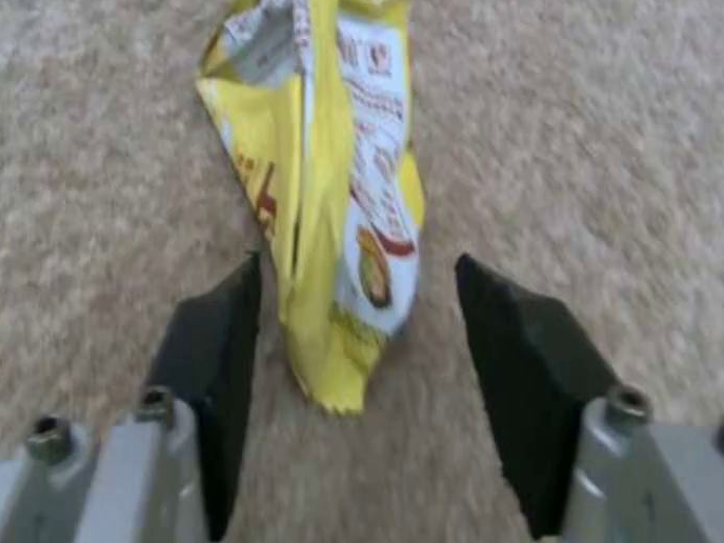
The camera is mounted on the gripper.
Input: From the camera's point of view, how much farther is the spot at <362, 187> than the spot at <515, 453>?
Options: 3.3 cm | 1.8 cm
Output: 3.3 cm
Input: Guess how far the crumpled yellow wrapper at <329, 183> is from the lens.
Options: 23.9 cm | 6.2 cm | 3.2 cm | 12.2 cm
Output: 12.2 cm
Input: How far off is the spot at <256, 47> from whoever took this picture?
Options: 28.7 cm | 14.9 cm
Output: 14.9 cm
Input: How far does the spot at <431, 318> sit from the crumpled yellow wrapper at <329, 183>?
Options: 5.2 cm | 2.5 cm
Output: 5.2 cm
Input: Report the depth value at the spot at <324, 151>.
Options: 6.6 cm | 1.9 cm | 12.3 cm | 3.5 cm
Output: 12.3 cm
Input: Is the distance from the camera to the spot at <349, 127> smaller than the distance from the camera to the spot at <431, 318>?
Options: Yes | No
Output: Yes
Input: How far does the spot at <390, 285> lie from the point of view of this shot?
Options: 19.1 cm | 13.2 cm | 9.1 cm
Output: 13.2 cm
